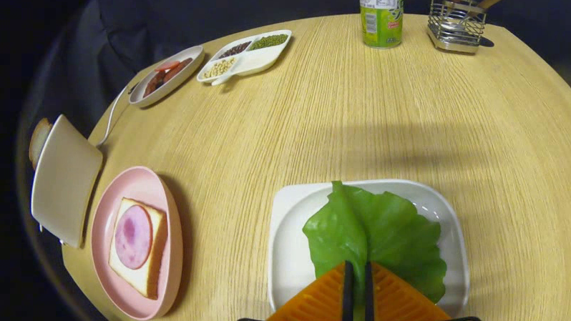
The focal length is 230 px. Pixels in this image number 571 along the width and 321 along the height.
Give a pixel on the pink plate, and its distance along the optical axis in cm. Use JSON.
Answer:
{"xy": [170, 226], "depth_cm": 17.8}

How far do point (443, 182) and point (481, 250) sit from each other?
0.07 meters

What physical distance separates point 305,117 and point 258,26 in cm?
56.3

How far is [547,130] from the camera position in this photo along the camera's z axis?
5.09 inches

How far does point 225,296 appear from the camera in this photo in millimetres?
162

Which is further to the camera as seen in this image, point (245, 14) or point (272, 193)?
point (245, 14)

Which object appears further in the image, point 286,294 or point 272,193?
point 272,193

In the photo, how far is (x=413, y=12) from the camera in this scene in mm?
405

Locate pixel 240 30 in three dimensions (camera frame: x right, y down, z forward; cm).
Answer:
(-18.4, -46.9, 64.2)

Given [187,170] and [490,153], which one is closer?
[490,153]

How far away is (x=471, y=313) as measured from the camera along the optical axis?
0.09 metres

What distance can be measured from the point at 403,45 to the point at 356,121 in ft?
0.65

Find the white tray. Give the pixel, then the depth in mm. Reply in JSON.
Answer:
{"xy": [288, 241], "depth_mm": 171}

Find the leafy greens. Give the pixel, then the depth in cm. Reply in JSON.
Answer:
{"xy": [376, 235], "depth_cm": 13.4}

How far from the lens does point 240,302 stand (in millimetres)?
155

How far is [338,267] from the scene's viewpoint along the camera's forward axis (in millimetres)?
125

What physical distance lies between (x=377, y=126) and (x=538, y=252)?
0.657ft

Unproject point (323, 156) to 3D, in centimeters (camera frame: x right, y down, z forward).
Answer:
(3.4, -0.4, 21.1)

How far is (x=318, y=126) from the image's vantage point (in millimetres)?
235

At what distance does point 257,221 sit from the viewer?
7.62 inches
